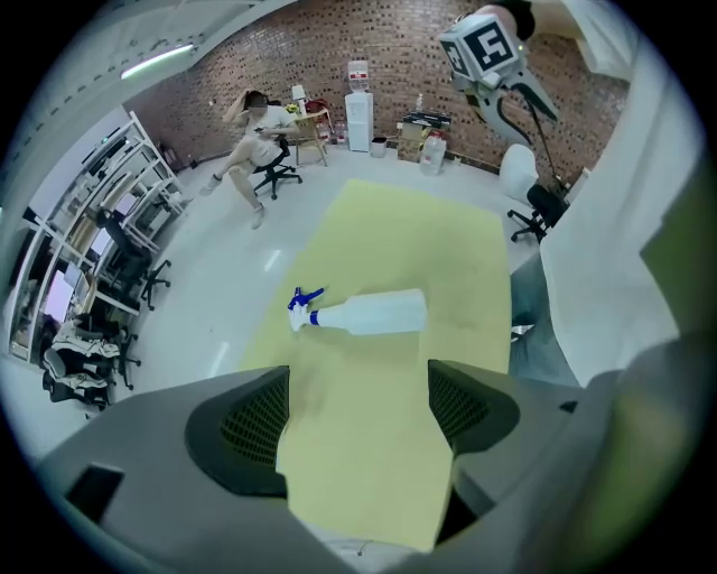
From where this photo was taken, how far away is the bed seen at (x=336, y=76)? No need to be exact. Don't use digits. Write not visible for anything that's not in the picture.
not visible
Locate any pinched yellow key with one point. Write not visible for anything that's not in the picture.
not visible
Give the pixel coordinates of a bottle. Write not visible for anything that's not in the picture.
(x=365, y=314)
